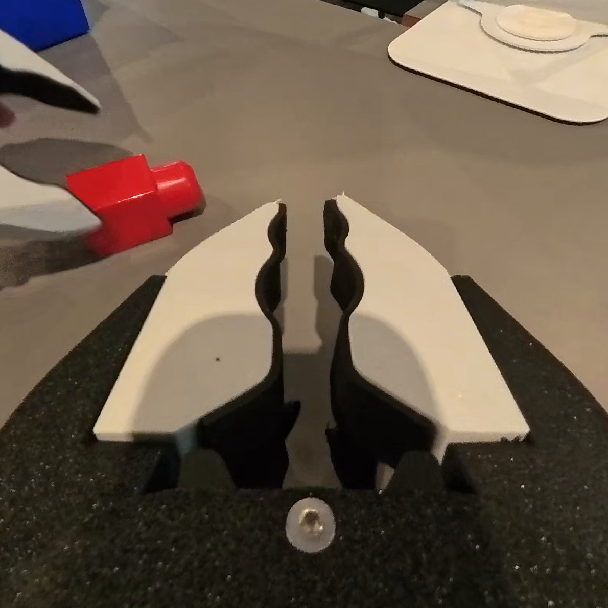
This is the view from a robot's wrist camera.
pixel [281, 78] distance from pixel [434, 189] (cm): 15.4
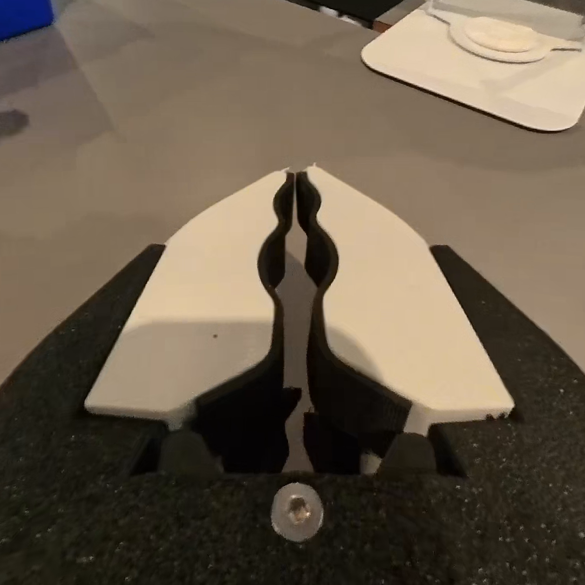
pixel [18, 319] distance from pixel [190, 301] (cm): 15.1
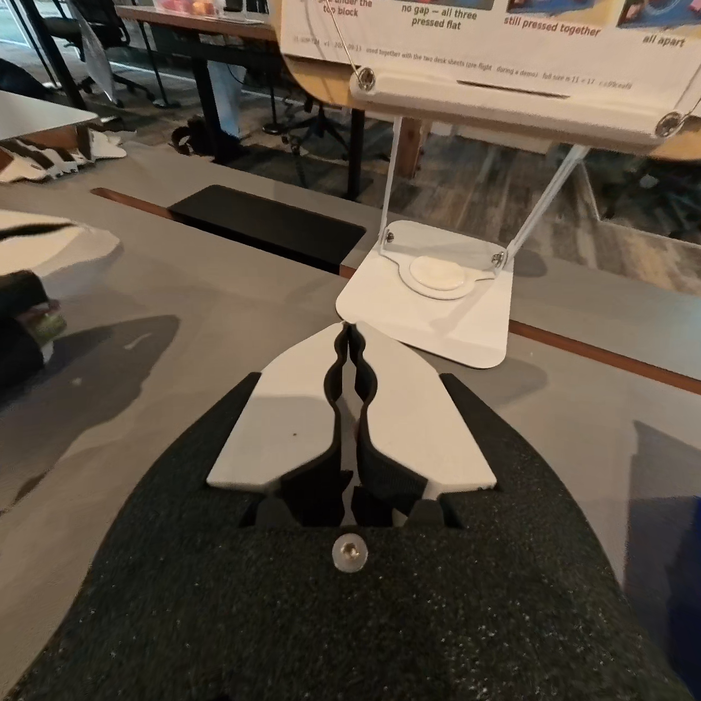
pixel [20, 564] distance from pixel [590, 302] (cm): 50.9
